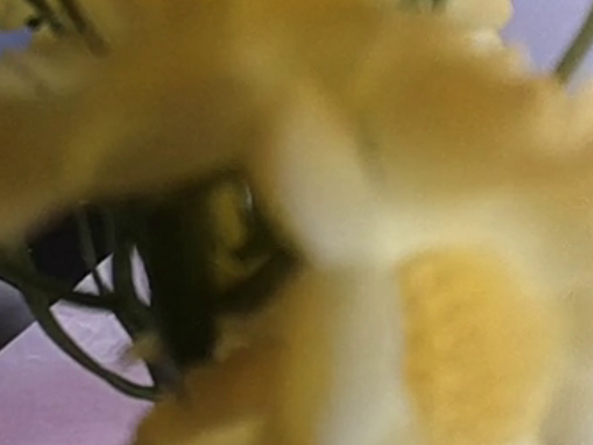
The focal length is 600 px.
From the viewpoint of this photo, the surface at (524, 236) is 5 cm away.
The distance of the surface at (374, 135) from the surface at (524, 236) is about 2 cm.
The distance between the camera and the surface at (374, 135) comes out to 5 cm.
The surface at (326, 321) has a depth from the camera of 5 cm.
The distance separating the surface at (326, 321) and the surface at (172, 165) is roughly 2 cm.
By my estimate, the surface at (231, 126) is 5 cm from the camera.
